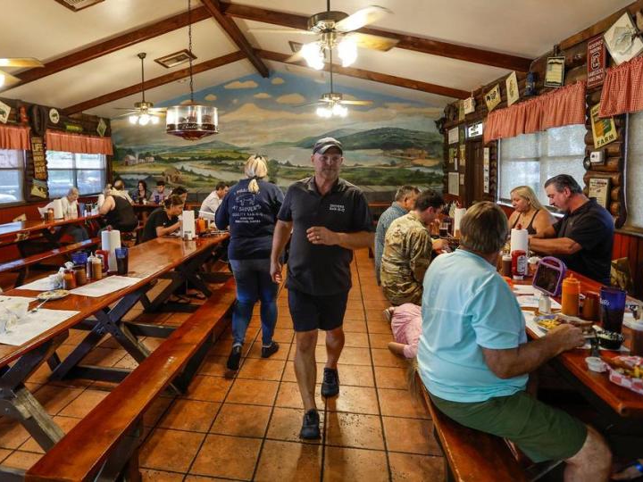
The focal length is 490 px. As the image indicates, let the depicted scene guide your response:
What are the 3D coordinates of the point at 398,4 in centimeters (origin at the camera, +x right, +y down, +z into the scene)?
(83, -256, 538)

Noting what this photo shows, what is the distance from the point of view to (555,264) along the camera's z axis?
110 inches

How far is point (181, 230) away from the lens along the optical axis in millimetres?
5193

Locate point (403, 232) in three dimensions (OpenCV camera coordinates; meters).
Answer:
(0.65, -0.07, 4.02)

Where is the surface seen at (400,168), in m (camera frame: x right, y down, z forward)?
(1.91, -1.78, 12.14)

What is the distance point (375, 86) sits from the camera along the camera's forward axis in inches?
448

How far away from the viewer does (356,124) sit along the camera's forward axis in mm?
12118

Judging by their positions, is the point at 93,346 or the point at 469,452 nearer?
the point at 469,452

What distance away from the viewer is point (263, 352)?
3923 millimetres

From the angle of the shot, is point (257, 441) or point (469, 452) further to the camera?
point (257, 441)

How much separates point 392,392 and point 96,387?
6.72 ft

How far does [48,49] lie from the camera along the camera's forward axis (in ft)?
22.0

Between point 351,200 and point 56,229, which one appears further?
point 56,229

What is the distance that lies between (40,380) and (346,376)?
223 cm

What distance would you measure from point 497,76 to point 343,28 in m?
4.30

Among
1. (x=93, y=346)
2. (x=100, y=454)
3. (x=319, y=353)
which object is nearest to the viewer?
(x=100, y=454)

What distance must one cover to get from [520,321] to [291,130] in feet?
36.2

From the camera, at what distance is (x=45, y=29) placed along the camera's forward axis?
604cm

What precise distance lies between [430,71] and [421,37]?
190cm

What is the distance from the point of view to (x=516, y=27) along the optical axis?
5399 mm

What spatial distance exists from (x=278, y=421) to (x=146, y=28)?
6.47 metres

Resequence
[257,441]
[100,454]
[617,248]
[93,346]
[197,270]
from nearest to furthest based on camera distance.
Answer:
[100,454] → [257,441] → [93,346] → [617,248] → [197,270]

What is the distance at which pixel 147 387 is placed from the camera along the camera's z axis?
2.43 metres
